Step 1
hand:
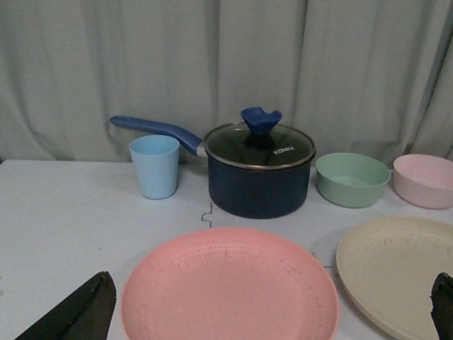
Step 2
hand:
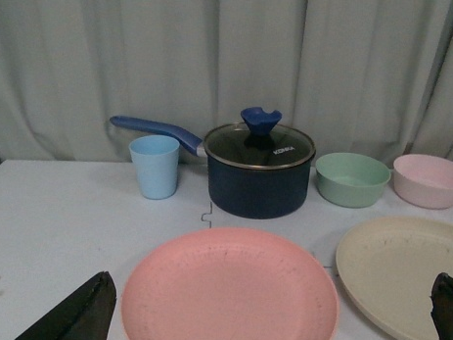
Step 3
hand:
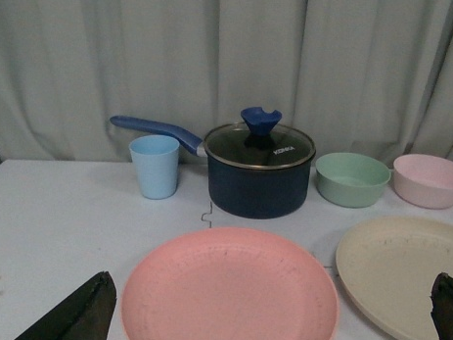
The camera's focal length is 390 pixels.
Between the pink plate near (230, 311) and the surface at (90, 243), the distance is 8.8 inches.
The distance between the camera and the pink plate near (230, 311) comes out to 16.4 inches.
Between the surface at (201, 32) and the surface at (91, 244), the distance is 13.7 inches.
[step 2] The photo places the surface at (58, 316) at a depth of 3.1 inches.
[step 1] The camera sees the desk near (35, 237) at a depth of 21.0 inches.
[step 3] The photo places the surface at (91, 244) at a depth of 20.6 inches.
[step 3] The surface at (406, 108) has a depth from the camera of 25.8 inches.
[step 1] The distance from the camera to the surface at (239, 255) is 19.4 inches.
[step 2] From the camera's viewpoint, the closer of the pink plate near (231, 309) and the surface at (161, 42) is the pink plate near (231, 309).
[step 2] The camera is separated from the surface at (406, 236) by 20.7 inches.
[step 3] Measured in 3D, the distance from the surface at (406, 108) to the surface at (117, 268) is 20.5 inches.
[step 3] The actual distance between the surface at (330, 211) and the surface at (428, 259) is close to 6.0 inches.
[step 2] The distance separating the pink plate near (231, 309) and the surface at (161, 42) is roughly 15.9 inches.
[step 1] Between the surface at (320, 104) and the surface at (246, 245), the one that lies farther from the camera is the surface at (320, 104).
